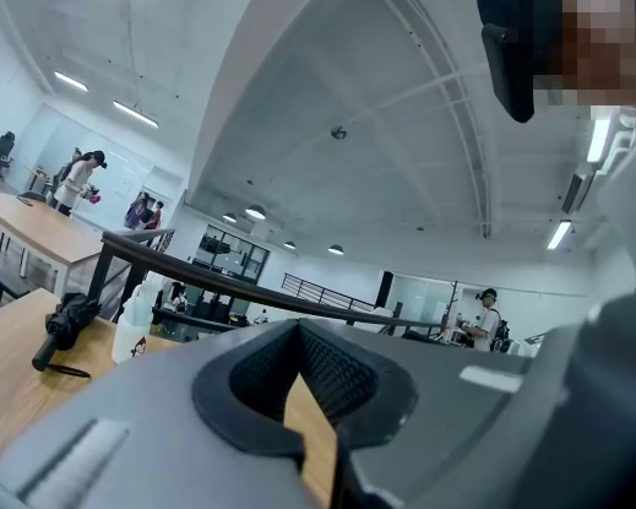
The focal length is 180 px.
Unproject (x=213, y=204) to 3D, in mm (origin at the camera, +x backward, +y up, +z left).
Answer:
(-5471, 1646, 3504)

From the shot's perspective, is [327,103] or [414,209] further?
[414,209]

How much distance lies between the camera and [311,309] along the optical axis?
112.3 centimetres

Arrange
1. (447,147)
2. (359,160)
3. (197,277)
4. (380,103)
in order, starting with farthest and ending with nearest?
1. (359,160)
2. (447,147)
3. (380,103)
4. (197,277)

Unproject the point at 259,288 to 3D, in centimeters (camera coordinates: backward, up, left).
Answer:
(-89.6, -17.6, 29.1)

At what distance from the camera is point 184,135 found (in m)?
3.495

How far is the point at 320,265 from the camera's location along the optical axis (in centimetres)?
662.6

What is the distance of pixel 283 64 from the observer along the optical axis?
1.614 m

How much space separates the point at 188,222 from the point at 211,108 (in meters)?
5.290

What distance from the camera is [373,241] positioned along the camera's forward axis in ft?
19.124

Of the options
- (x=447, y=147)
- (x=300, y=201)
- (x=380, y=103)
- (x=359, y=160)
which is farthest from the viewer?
(x=300, y=201)

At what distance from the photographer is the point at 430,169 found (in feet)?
9.373

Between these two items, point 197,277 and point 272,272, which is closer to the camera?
point 197,277

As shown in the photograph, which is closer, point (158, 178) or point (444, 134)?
point (444, 134)

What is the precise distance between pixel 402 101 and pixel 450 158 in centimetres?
130.7

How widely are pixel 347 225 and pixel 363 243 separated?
885mm

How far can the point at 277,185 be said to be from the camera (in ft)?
15.380

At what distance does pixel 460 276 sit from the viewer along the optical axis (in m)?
4.608

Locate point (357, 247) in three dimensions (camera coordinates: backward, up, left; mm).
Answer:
(-6134, 233, -1302)

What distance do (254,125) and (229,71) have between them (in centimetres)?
241.8

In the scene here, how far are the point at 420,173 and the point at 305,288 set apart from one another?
479.0 centimetres

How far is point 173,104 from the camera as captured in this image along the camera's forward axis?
254.2 centimetres

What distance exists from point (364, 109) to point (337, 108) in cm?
39.3
